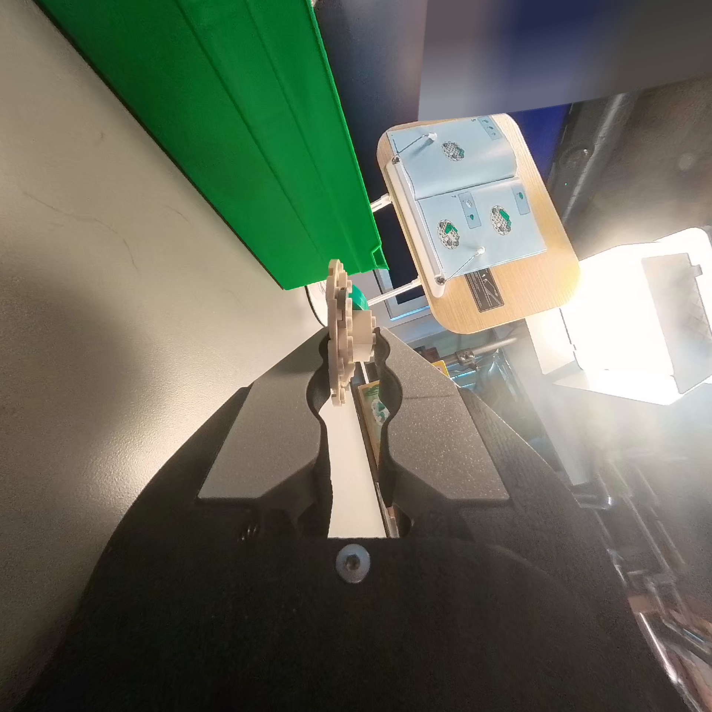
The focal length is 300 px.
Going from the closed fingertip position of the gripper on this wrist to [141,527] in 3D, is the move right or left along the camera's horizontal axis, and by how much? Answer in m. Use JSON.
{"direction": "left", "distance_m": 0.042}

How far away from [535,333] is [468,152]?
0.386 m

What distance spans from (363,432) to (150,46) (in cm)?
40.5

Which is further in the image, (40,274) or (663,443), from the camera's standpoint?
(663,443)

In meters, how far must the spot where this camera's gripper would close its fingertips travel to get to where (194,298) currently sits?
0.085

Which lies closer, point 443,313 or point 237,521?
point 237,521

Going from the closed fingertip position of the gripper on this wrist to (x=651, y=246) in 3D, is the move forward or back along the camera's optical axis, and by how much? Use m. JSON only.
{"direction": "forward", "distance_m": 0.231}

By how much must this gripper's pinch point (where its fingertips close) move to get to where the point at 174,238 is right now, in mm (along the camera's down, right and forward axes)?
(-47, -94, 1)

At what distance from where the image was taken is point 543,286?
0.428 metres

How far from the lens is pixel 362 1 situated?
3.002 feet

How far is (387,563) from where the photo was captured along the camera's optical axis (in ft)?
0.164

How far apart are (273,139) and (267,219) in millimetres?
54

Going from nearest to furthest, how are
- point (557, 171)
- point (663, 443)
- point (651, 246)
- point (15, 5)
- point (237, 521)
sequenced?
point (237, 521) → point (15, 5) → point (651, 246) → point (557, 171) → point (663, 443)

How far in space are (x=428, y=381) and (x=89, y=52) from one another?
0.205 m

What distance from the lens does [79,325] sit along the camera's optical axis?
9.5cm

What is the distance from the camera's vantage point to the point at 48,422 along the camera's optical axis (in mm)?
79

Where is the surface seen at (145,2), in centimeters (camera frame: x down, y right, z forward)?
(-14.7, -8.7, 12.4)

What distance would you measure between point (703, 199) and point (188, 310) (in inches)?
135.85

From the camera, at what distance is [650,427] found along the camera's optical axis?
2.990 meters

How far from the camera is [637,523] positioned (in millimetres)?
3567

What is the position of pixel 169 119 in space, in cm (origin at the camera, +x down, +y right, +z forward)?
(-12.7, -10.0, 16.1)

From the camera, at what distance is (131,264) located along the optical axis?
12.2 centimetres

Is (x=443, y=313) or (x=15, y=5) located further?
(x=443, y=313)

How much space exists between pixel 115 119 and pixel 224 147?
5.2 cm

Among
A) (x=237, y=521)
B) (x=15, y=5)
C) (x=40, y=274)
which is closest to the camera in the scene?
(x=237, y=521)

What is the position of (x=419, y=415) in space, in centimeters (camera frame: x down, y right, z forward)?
(1.7, 1.8, 8.5)

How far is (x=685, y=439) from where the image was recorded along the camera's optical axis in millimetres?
2797
